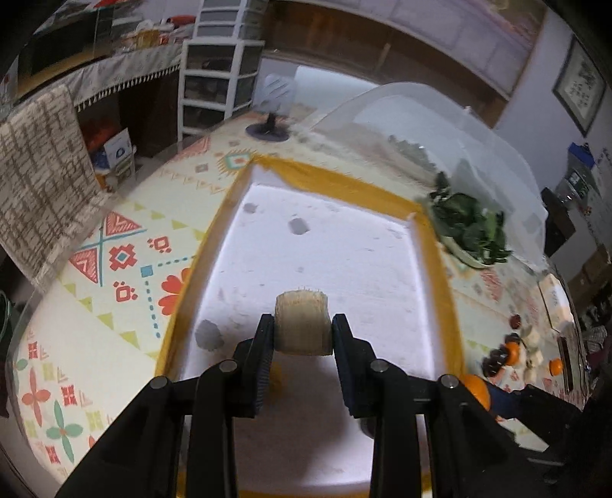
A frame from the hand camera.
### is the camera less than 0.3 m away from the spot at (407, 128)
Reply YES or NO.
NO

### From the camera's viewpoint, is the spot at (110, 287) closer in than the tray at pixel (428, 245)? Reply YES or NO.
YES

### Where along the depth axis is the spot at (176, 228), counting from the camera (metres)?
approx. 0.213 m

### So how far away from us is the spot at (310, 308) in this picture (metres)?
approx. 0.114 m

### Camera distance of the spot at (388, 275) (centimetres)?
approx. 24.7 cm

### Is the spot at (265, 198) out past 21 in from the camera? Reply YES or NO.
NO

